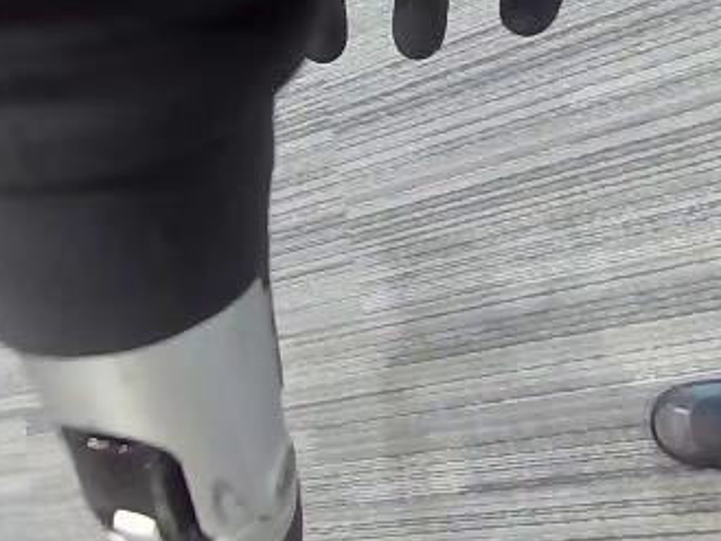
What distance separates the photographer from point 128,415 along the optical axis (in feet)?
0.216

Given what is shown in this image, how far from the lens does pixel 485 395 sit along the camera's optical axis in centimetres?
59.2

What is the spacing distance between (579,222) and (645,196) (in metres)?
0.055

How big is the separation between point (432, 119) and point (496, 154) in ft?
0.235

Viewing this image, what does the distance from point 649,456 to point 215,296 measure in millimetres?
556

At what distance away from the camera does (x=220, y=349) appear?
0.225 feet

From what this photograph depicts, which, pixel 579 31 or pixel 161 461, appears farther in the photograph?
pixel 579 31

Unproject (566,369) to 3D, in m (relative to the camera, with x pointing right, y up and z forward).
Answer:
(0.172, -0.081, 0.571)

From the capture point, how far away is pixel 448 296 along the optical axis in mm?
610

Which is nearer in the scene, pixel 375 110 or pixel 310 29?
pixel 310 29

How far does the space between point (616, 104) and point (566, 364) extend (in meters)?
0.227

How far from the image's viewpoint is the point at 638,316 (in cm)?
55.5

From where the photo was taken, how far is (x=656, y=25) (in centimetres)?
56.5

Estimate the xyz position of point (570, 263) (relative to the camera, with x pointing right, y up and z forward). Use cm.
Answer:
(17.9, 0.7, 57.5)

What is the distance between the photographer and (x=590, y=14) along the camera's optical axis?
0.585 m

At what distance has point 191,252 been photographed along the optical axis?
0.060 m

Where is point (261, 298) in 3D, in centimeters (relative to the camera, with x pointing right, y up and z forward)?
(-1.1, -0.3, 7.4)

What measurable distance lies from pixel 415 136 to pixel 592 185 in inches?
6.60

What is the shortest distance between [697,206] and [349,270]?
11.99 inches

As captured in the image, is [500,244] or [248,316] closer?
[248,316]

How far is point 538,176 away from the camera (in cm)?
58.8
